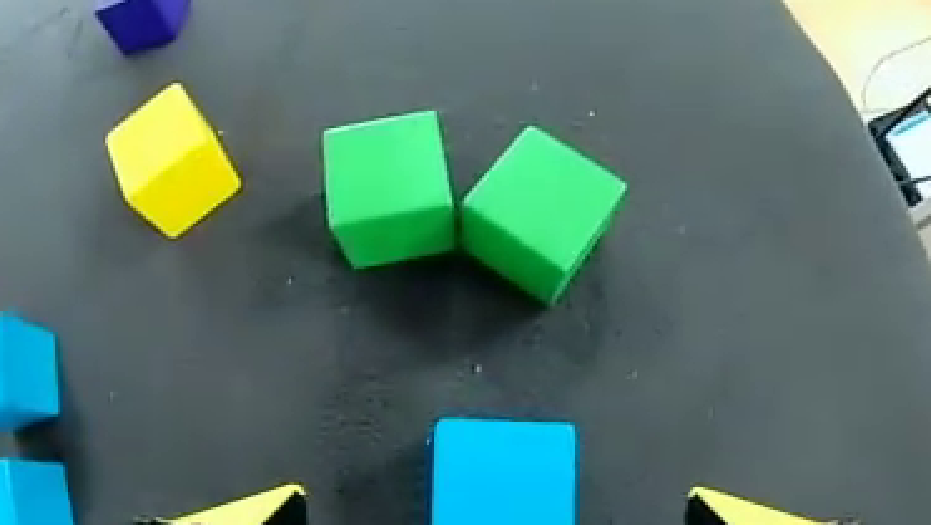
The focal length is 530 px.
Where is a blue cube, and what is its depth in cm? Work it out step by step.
Location: (500, 488)
Edge pixels: (430, 489), (578, 489)
Size in the image = 578 - 430 = 148 px
Real size ≈ 3.1 cm
Distance from the camera = focal length · real size / size in the image = 530 · 3.1 / 148 = 11.1 cm
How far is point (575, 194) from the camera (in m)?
0.127
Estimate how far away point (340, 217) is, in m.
0.123
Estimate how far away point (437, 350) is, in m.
0.145
